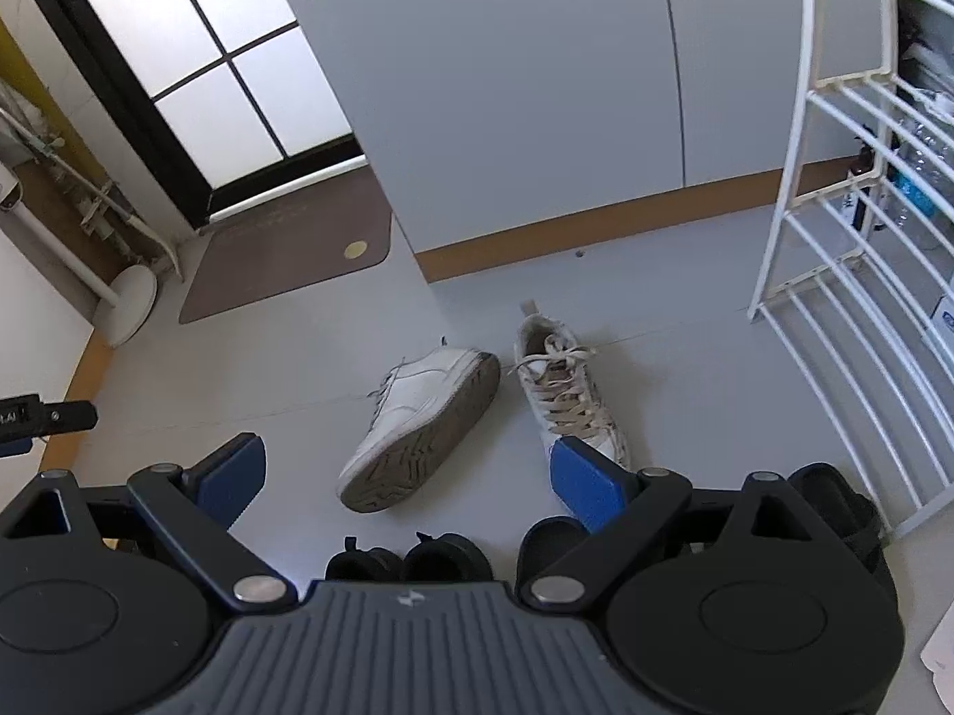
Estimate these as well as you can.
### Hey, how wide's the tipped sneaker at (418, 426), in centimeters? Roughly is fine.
It measures about 13 cm.

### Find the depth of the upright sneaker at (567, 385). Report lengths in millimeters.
609 mm.

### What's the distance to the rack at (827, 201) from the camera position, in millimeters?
476 mm.

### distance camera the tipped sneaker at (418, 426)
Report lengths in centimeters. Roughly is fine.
It's roughly 65 cm from the lens.

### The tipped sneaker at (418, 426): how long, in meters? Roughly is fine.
It comes to about 0.28 m.

